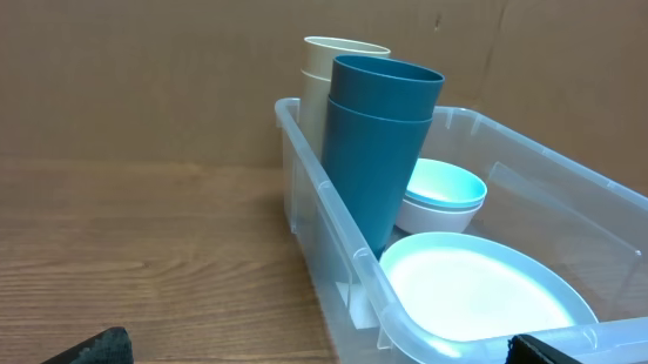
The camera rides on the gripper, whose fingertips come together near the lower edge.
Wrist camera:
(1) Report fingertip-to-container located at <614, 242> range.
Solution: approx. 0.354 metres
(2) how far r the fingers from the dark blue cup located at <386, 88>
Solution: approx. 0.219 metres
